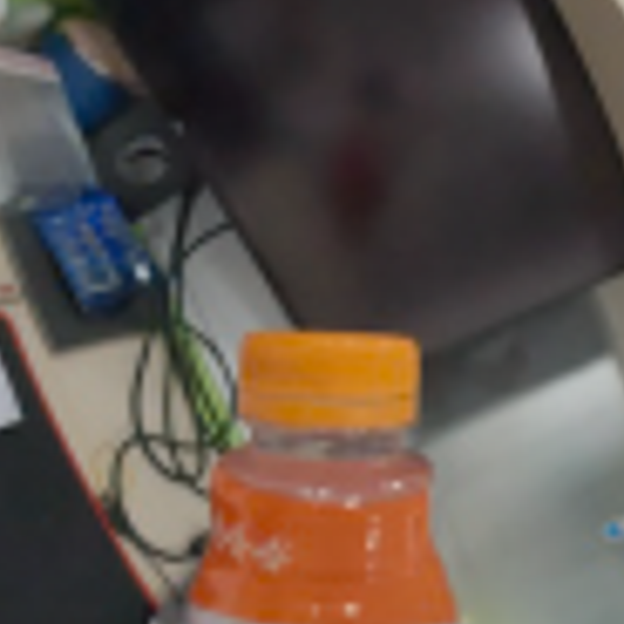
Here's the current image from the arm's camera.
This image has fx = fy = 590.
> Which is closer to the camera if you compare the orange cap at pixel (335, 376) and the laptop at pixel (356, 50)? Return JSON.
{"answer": "orange cap"}
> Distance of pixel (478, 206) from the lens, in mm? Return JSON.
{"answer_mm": 463}
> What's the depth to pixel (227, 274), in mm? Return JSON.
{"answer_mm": 589}
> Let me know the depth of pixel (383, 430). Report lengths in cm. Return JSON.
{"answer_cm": 10.6}
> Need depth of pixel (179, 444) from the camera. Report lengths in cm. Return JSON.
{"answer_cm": 52.4}
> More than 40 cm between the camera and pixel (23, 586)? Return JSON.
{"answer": false}
